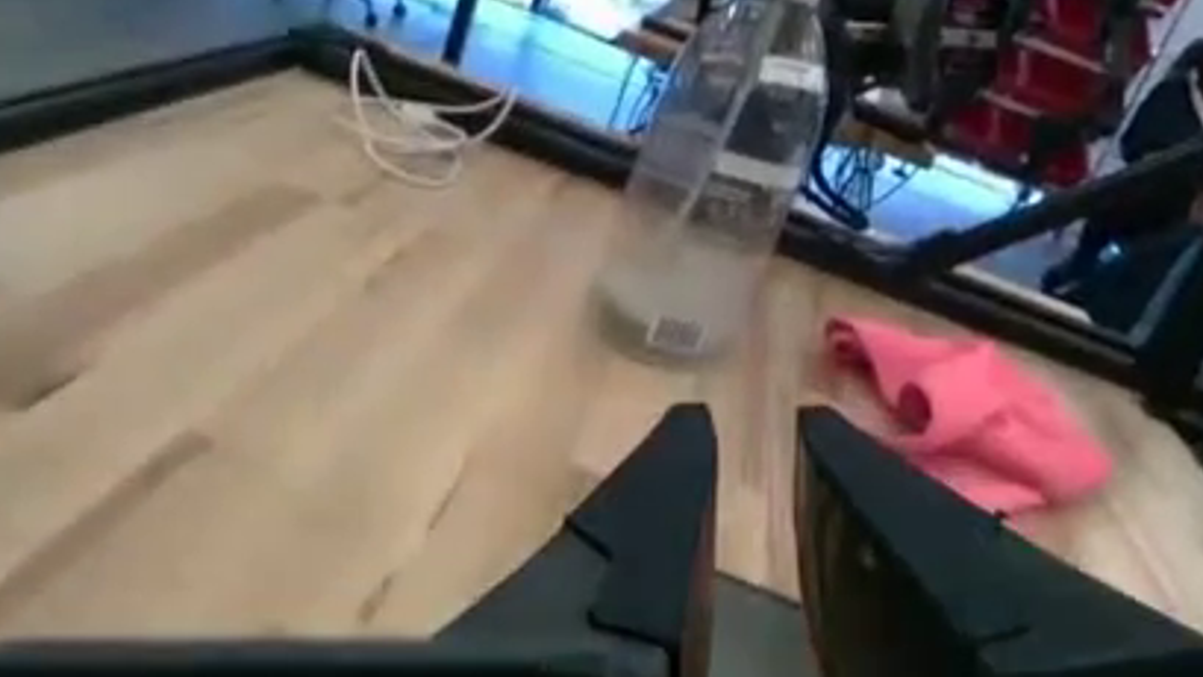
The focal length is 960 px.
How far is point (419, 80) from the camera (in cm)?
74.7
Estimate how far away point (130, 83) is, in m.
0.550
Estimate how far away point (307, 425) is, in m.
0.358
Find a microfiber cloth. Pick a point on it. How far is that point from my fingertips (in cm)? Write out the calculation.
Where the fingertips would meet: pixel (760, 460), depth: about 11.0 cm
Microfiber cloth: pixel (995, 440), depth: about 50.8 cm
Forward = object depth - fingertip depth = 50.8 - 11.0 = 39.8 cm
Right of the fingertips: about 16.2 cm
Down from the fingertips: about 5.9 cm
Total distance = sqrt(forward^2 + right^2 + down^2) = sqrt(39.8^2 + 16.2^2 + 5.9^2) = 43.4 cm
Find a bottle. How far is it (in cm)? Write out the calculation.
Position in the image: (733, 136)
Edges: (665, 87), (818, 138)
Span in the image = sqrt((818 - 665)^2 + (138 - 87)^2) = 161 px
True span: about 8.3 cm
Depth = focal length * true span / span in the image = 960 * 8.3 / 161 = 49.5 cm
